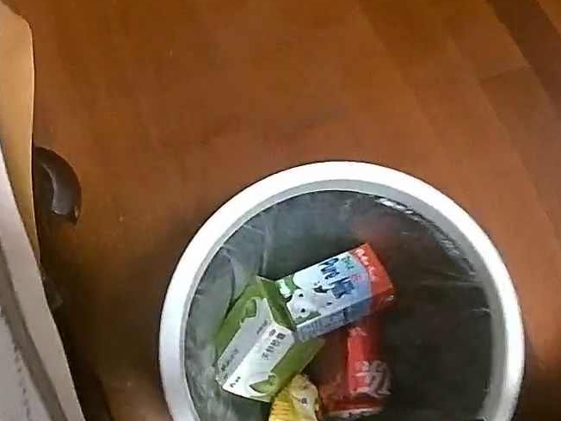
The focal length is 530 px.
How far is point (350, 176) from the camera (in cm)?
34.4
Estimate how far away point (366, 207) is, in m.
0.373
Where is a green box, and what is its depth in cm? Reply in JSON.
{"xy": [256, 344], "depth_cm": 43.8}
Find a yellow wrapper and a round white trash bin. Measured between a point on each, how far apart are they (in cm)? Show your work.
Yellow wrapper: pixel (297, 417), depth ≈ 45.9 cm
Round white trash bin: pixel (510, 340), depth ≈ 32.2 cm
Difference across the image ≈ 15.6 cm
Depth difference = 45.9 − 32.2 = 13.7 cm
Total distance = √(difference across the image² + depth difference²) = √(15.6² + 13.7²) = 20.8 cm
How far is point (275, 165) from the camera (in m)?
0.631
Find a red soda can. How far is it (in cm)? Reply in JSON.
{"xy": [355, 379], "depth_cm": 42.9}
